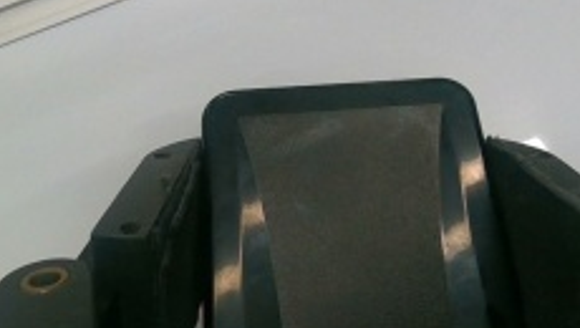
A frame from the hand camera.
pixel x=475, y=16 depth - 6 inches
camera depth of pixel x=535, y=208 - 3 inches
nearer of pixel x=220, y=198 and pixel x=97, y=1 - Pixel x=220, y=198
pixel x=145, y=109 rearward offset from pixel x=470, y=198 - 2 inches
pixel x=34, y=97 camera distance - 5 inches
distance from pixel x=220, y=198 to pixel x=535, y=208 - 2 inches
